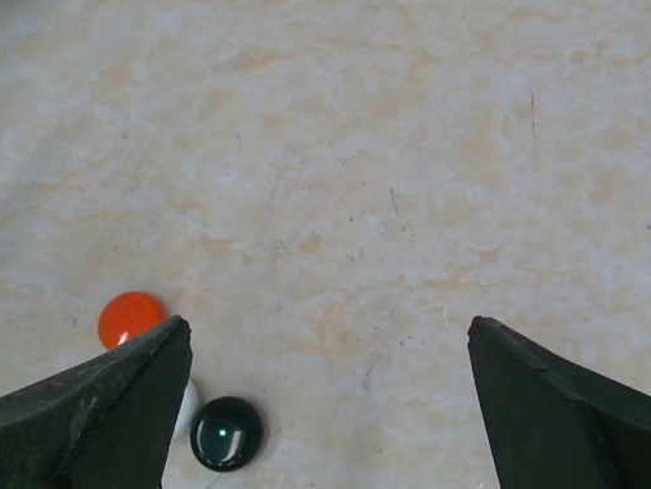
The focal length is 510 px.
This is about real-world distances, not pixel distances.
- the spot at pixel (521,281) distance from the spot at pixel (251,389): 21.7 centimetres
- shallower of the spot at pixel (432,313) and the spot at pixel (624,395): The spot at pixel (624,395)
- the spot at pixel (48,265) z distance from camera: 41.9 centimetres
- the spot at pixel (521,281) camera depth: 37.8 centimetres
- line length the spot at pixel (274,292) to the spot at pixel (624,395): 32.0 centimetres
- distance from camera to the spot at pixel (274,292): 39.2 centimetres
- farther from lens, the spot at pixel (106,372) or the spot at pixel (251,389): The spot at pixel (251,389)
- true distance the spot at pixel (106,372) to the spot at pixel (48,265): 37.0 centimetres
